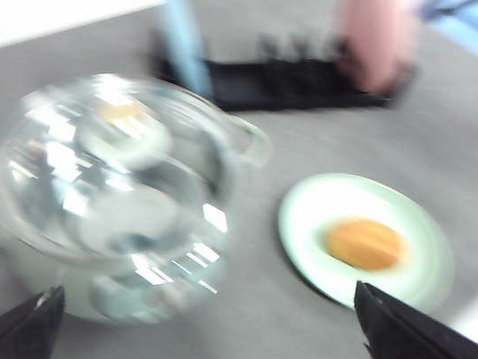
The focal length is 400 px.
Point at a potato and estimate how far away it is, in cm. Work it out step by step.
Position in the image: (364, 245)
Edge pixels: (354, 267), (375, 220)
Span in pixels = √((375 − 354)² + (267 − 220)²) = 51 px
Actual span ≈ 6.2 cm
Depth = focal length × actual span ÷ span in pixels = 400 × 6.2 ÷ 51 = 48.6 cm
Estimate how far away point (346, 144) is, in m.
0.65
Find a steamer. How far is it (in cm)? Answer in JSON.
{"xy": [111, 195], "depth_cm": 49.4}
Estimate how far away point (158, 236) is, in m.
0.47
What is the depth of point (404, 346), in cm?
8.9
